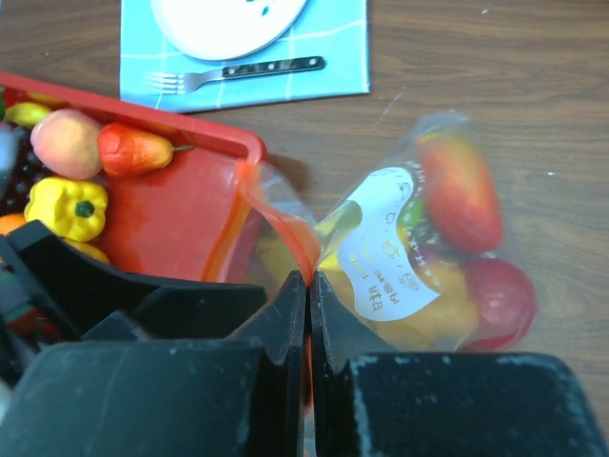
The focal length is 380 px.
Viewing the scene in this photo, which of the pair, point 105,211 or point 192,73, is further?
point 105,211

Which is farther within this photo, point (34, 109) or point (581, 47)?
point (34, 109)

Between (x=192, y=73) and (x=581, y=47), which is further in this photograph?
(x=192, y=73)

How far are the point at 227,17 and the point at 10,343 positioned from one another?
1.365 ft

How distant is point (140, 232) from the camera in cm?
45.2

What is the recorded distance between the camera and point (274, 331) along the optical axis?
0.282 feet

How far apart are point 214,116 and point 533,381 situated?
0.445 metres

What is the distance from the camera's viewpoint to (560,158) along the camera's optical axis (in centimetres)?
33.4

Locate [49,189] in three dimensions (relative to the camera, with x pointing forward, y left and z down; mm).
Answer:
(405, 288, -49)

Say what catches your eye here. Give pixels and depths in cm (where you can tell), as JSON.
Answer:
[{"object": "red tray", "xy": [181, 225], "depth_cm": 43.7}, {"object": "zip-top bag", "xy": [409, 257]}]

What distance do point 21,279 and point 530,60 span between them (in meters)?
0.410

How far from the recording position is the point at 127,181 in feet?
1.505

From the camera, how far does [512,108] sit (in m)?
0.346

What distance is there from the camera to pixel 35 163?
1.503 ft

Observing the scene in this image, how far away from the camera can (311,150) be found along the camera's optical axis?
0.399 metres

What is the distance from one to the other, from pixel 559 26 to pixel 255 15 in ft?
0.986

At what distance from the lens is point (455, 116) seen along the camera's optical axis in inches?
14.18

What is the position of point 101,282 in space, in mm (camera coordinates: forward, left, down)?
(151, 86, 19)
